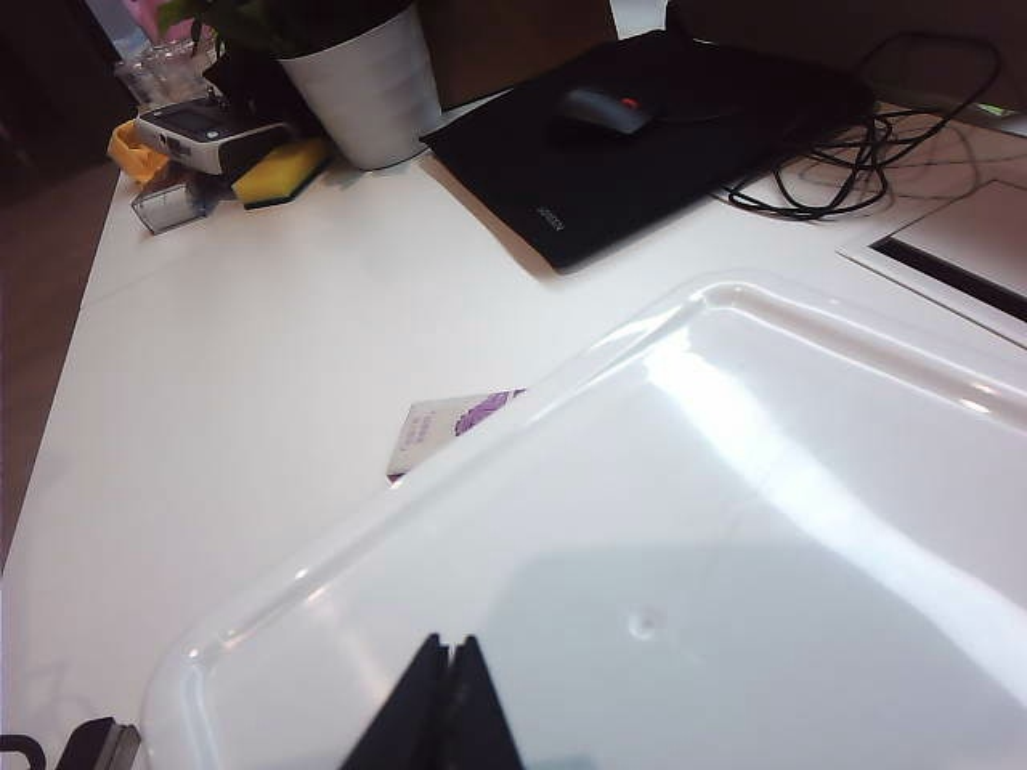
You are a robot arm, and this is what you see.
> If the potted plant located at (x=350, y=55) were shoved sideways into the mouse located at (x=589, y=105), which side of the potted plant located at (x=350, y=55) would take the hit, left or right, as the camera sees it?
Right.
> Suppose the potted plant located at (x=350, y=55) gets nudged to the right in the picture; would it end up more centred?
Yes.
